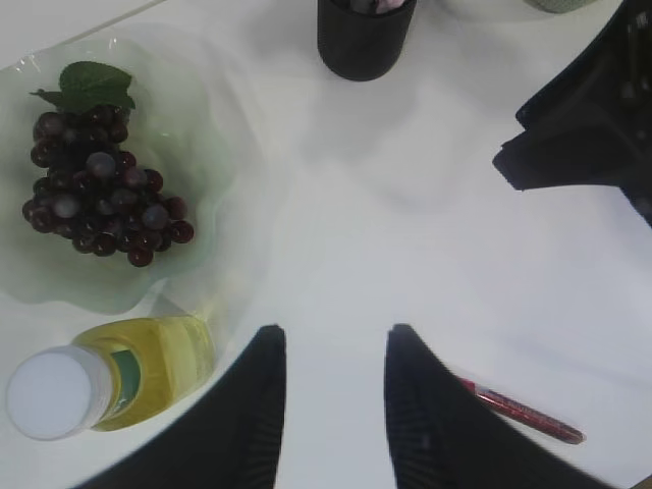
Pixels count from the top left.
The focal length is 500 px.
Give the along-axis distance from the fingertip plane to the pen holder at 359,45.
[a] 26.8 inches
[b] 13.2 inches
b
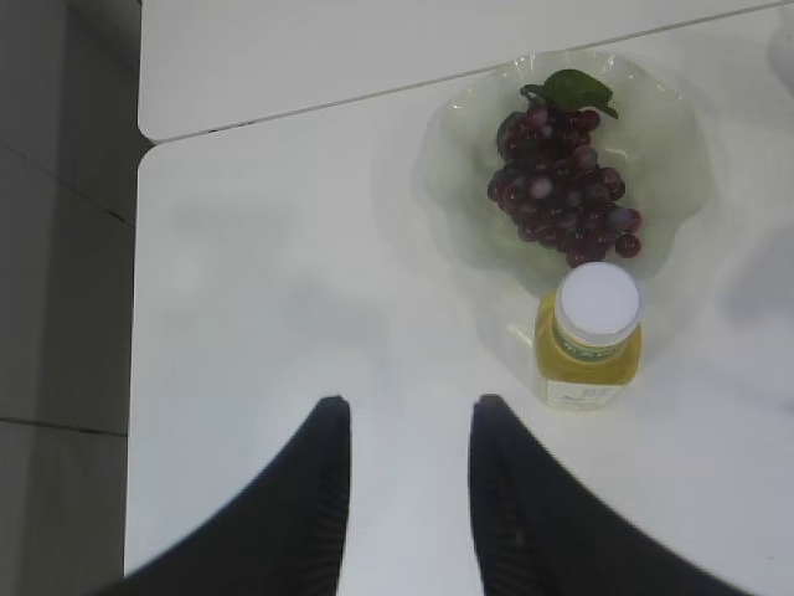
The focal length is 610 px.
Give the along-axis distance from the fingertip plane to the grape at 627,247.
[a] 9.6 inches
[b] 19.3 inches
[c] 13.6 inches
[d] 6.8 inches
c
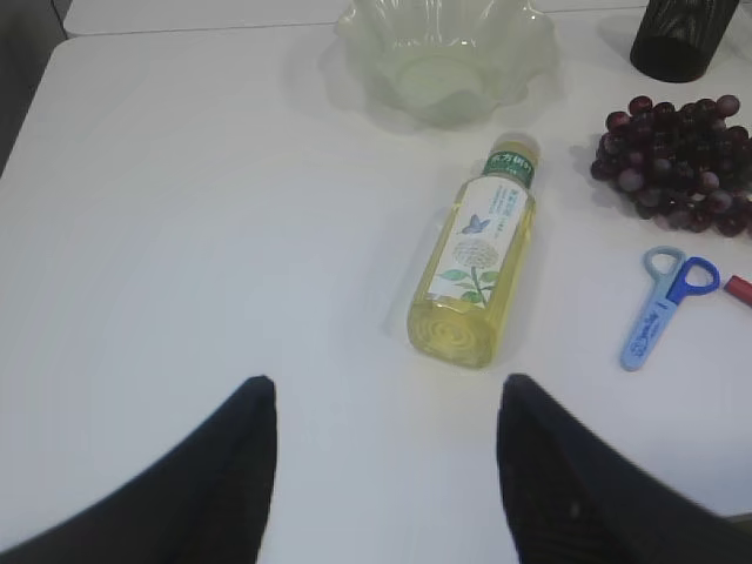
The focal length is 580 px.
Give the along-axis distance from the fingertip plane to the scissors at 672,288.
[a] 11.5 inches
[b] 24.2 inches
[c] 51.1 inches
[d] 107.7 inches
a
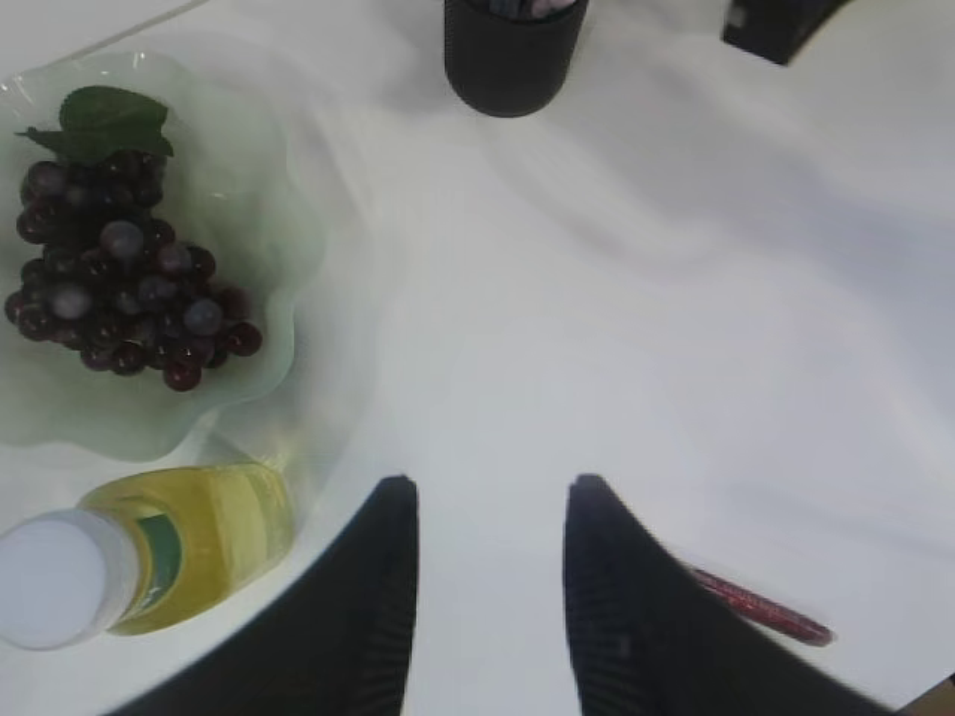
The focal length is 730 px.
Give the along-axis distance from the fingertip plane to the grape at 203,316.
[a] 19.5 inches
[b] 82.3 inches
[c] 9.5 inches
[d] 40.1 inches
c
